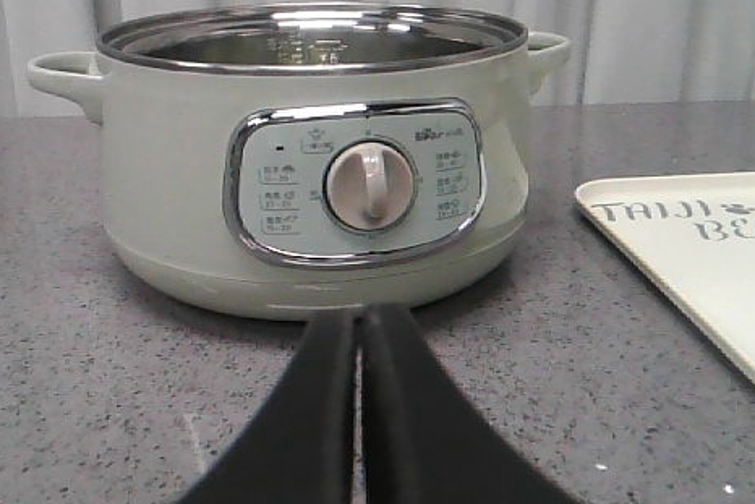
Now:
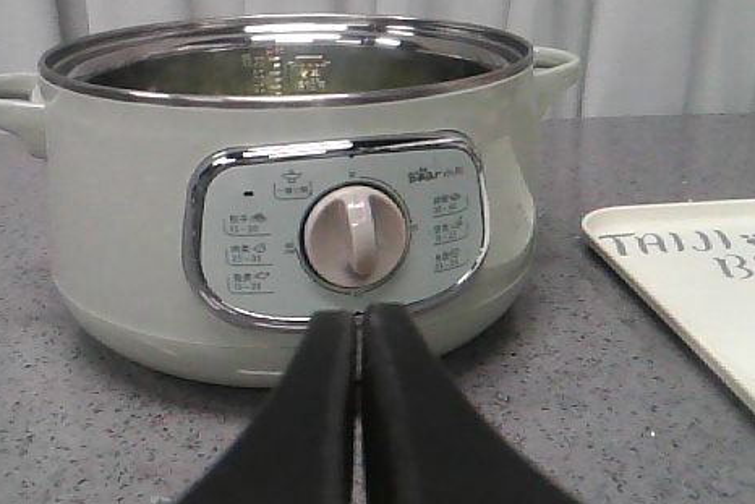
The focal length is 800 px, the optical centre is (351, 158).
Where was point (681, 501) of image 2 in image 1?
[646, 411]
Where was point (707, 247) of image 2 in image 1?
[688, 214]
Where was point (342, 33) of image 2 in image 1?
[358, 19]
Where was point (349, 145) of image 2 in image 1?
[364, 107]
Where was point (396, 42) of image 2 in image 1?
[406, 28]
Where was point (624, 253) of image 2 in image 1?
[613, 219]
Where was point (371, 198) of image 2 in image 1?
[384, 153]
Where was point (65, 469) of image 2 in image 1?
[123, 383]
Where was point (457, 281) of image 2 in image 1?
[458, 227]
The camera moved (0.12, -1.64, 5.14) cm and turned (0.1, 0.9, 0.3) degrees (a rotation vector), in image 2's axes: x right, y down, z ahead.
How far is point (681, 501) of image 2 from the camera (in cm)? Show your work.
In image 1: (646, 411)
Lens distortion: small
Corrected for the turn = (646, 411) rotated by (-0.1, -0.9, -0.3) degrees = (633, 410)
Shift in y = 410 − 501 = -91 px
Pixels from centre = 410 − 158 = 252 px
Depth = (focal length × move down − pixels from centre × move ahead) / shift = (800 × (-1.64) − 252 × 5.14) / (-91) = (-1312 − 1295.28) / (-91) = -2607.28 / (-91) = 28.7 cm
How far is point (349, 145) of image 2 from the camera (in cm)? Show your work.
In image 1: (364, 107)
Lens distortion: small
Corrected for the turn = (364, 107) rotated by (-0.1, -0.9, -0.3) degrees = (351, 108)
Shift in y = 108 − 145 = -37 px
Pixels from centre = 108 − 158 = -50 px
Depth = (focal length × move down − pixels from centre × move ahead) / shift = (800 × (-1.64) − (-50) × 5.14) / (-37) = (-1312 − (-257)) / (-37) = -1055 / (-37) = 28.5 cm
